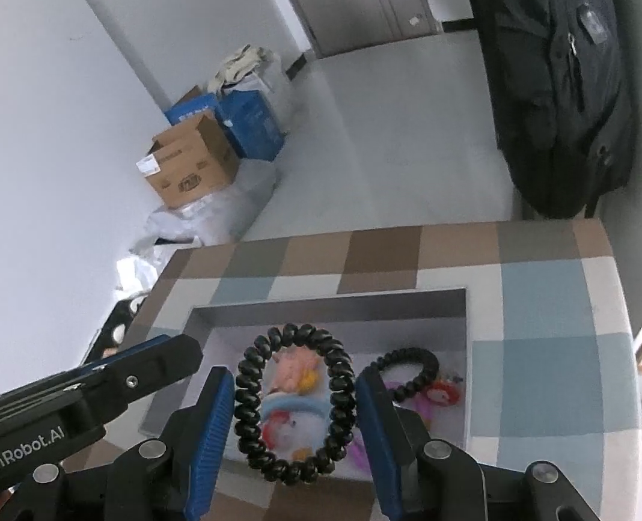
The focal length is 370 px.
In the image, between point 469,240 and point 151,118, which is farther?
point 151,118

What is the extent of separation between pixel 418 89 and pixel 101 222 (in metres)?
1.345

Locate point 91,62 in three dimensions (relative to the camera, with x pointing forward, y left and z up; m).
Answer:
(0.935, 0.750, 0.680)

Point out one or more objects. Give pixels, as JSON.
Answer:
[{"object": "black spiral hair tie", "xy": [294, 405]}]

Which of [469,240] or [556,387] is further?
[469,240]

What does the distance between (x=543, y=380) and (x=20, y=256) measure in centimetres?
112.3

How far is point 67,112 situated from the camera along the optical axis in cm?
88.3

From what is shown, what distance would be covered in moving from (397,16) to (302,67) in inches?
28.98

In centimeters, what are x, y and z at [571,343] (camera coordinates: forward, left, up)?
(18.5, -15.4, -4.8)

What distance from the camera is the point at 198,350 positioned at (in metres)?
0.156

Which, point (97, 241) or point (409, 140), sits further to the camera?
point (409, 140)

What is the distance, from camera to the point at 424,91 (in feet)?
4.681

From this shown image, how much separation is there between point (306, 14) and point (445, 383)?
2.541 meters

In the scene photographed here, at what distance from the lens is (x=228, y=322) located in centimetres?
24.8

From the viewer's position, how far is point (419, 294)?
0.607 feet

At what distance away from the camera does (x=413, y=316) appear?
7.82 inches

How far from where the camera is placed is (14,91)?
2.333 ft

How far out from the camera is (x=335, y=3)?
1.963 metres
